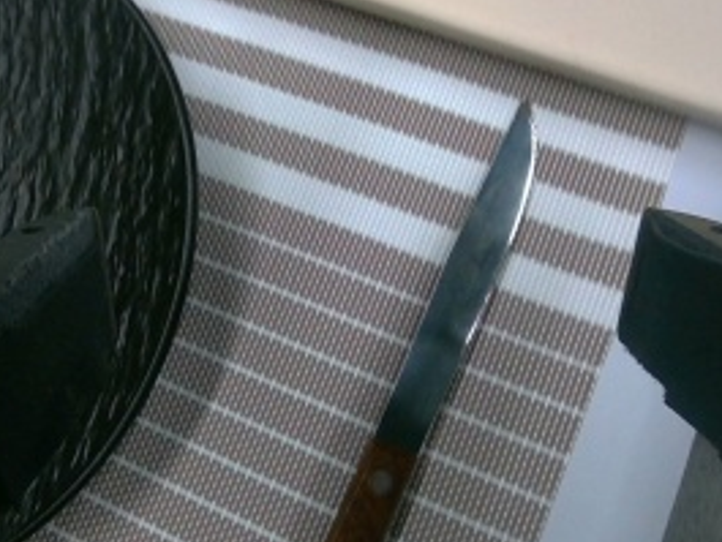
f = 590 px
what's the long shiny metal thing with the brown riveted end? a knife
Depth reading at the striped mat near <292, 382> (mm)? Approx. 172 mm
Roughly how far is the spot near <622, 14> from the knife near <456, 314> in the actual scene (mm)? Approx. 104 mm
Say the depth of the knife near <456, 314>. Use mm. Approx. 170 mm
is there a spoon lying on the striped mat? No, there's no spoon on the mat.
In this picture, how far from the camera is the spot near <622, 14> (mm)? Approx. 180 mm
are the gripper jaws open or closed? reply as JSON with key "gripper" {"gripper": "open"}
